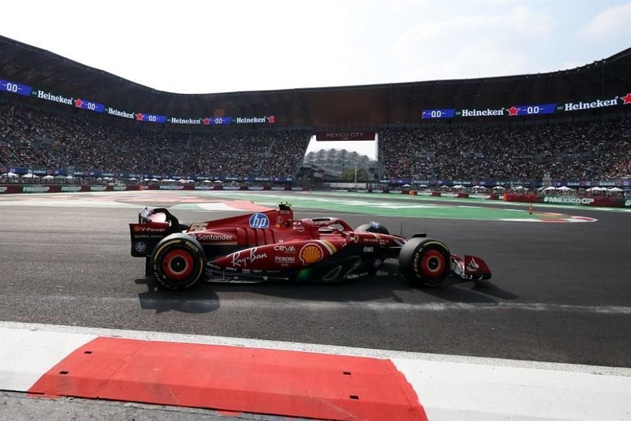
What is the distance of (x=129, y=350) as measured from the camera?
3.27m

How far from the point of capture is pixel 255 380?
2.84 m

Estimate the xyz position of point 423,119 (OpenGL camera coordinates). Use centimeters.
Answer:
(1544, 1300, -5506)

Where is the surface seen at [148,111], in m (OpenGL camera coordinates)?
(-26.88, 15.90, -61.97)

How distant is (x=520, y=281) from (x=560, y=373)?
3154 mm

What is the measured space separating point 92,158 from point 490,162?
170ft

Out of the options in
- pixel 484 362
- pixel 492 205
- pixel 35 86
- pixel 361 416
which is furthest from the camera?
pixel 35 86

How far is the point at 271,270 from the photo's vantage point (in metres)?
5.43

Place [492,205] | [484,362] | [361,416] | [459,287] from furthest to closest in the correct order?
[492,205] → [459,287] → [484,362] → [361,416]

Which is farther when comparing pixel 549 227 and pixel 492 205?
pixel 492 205

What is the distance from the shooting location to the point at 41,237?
8.52 metres

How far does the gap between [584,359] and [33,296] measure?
598 cm

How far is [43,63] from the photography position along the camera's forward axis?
4275 centimetres

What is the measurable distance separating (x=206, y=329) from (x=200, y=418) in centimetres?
150

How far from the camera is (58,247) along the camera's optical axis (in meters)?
7.47

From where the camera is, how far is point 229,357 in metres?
3.21

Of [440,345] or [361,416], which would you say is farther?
[440,345]

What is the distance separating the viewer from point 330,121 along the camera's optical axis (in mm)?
59250

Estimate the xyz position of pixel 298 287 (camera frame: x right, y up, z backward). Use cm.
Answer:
(-25, -110, -554)

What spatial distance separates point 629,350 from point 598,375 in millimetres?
900

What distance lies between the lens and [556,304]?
502cm

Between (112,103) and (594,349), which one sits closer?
(594,349)

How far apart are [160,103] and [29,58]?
21.0m
